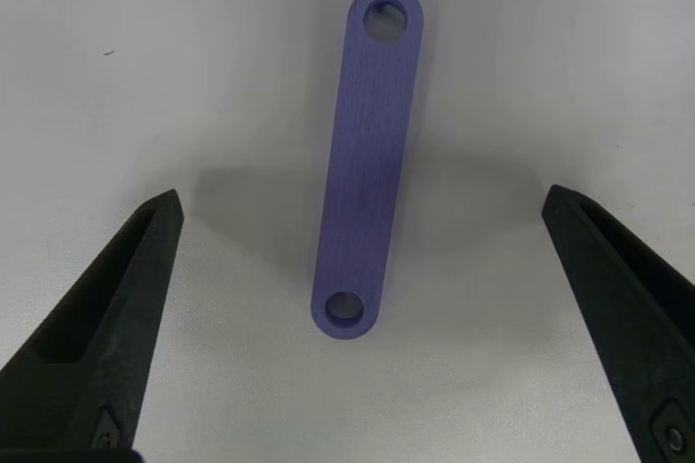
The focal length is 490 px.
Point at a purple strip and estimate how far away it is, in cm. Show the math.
Location: (367, 163)
Edge pixels: (329, 156), (402, 165)
Apparent size = sqrt((402 - 329)^2 + (165 - 156)^2) = 74 px
Physical size ≈ 1.8 cm
Distance = focal length * physical size / apparent size = 490 * 1.8 / 74 = 11.9 cm
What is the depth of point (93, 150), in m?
0.132
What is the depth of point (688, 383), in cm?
7.3
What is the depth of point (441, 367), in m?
0.137
